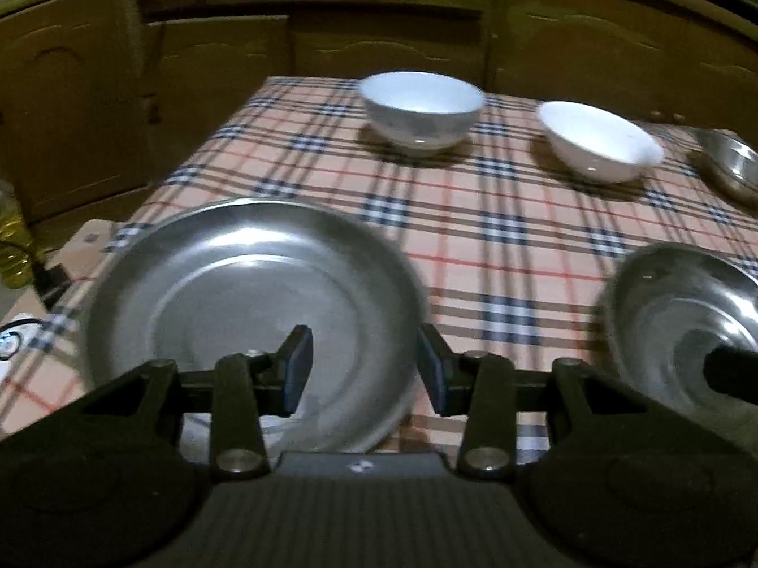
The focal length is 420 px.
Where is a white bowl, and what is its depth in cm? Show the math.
Pixel: (424, 117)
Endpoints: (367, 113), (479, 113)
Apparent span = 479 - 367 = 112 px
Physical span ≈ 10.7 cm
Depth = focal length × physical span / apparent span = 420 × 10.7 / 112 = 40.1 cm
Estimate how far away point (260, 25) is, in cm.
75.4
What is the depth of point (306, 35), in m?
0.766
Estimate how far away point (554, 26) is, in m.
0.640
